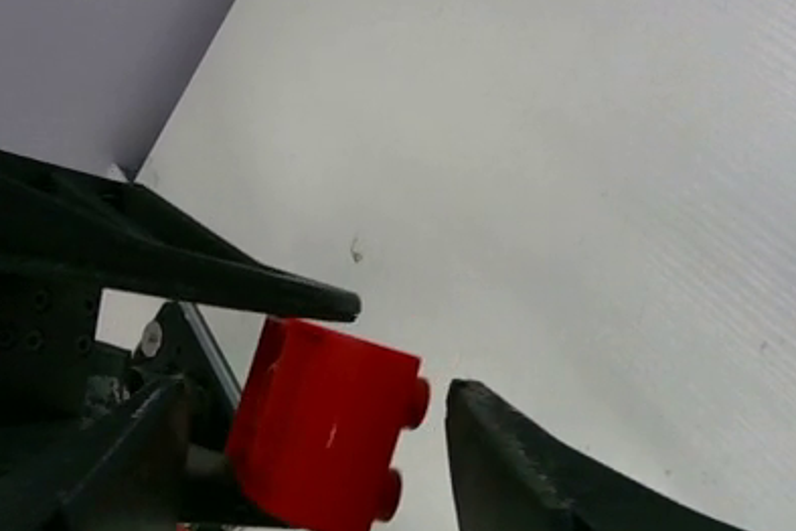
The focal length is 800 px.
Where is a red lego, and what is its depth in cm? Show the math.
Pixel: (329, 402)
Edges: (295, 526), (355, 338)
Size in pixels = √((355 - 295)² + (526 - 338)²) = 197 px
Physical size ≈ 3.2 cm
Depth = focal length × physical size / size in pixels = 800 × 3.2 / 197 = 13.0 cm
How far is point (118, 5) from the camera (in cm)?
68.9
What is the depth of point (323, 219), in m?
0.544
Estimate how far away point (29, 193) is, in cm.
14.5
